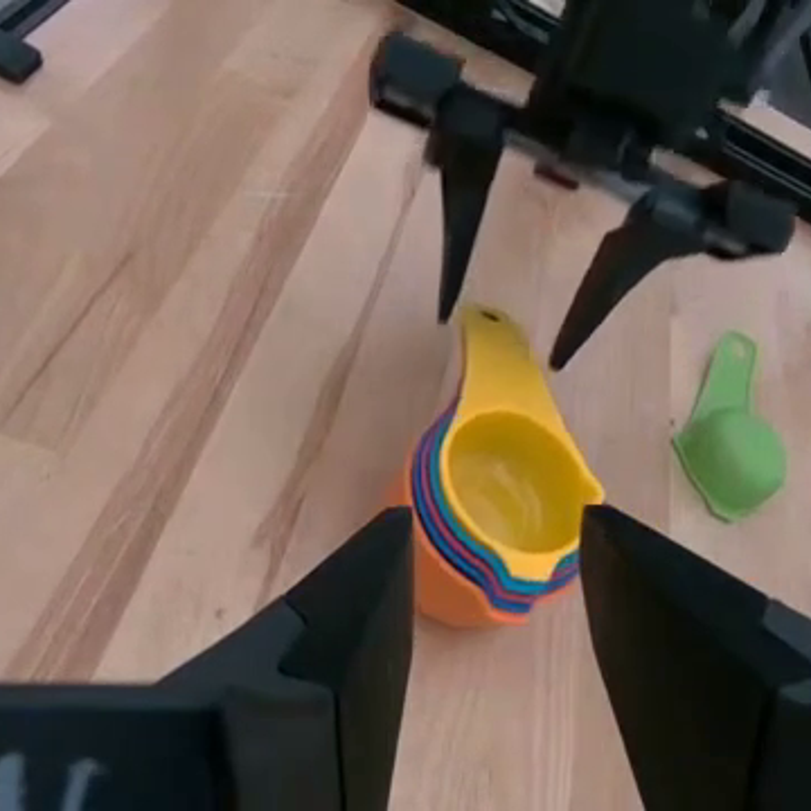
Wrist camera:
> Stitching this image onto the right end of a panorama, would the green handle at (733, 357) sit nearer the stitch line than the far edge?
A: no
B: yes
A
> Would lifting the green cup straight up in the picture leave it on the right side of the image?
A: no
B: yes
B
> In a horizontally flipped print of this photo, which half, left or right, should you tell a friend to check for the green cup?
A: left
B: right
A
